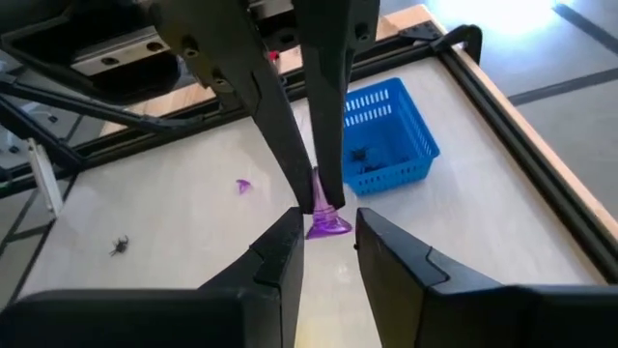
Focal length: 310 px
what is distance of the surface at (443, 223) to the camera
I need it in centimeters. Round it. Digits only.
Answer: 35
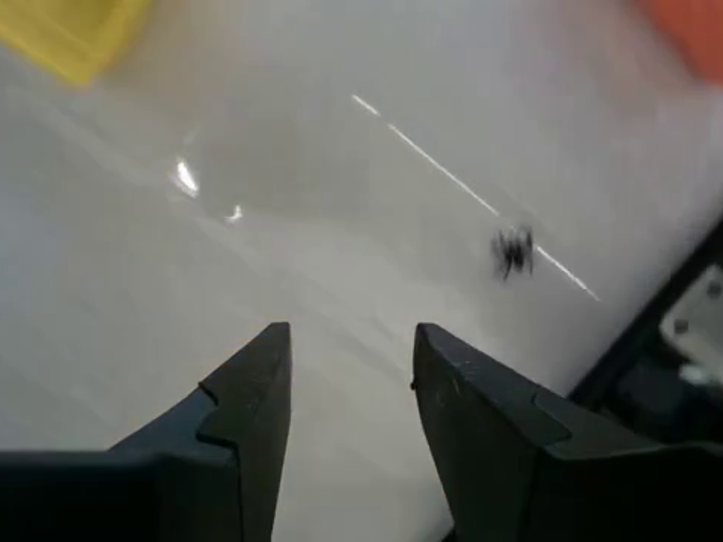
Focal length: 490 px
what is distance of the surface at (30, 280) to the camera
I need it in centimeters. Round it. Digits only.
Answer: 27
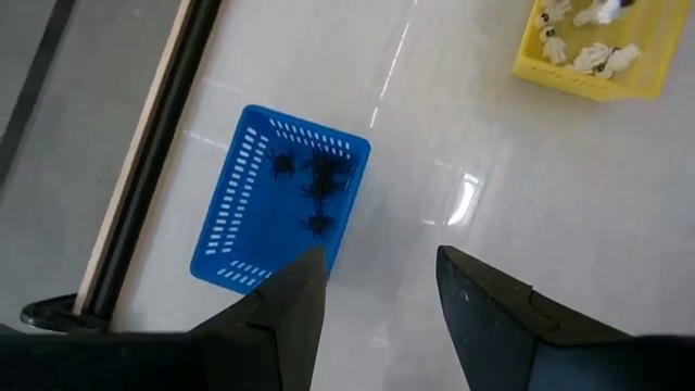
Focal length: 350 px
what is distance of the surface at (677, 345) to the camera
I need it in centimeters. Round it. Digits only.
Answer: 4
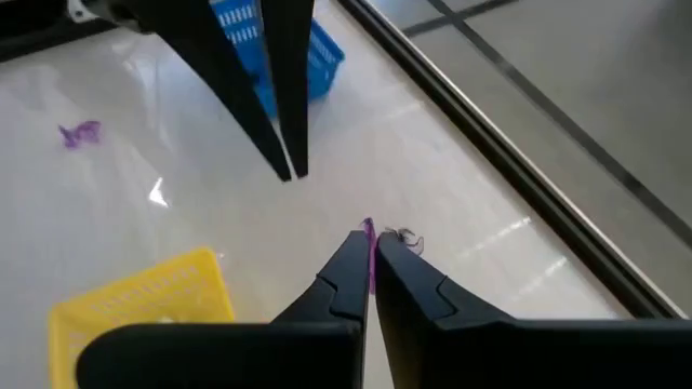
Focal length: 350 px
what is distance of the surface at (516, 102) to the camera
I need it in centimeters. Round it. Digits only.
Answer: 157
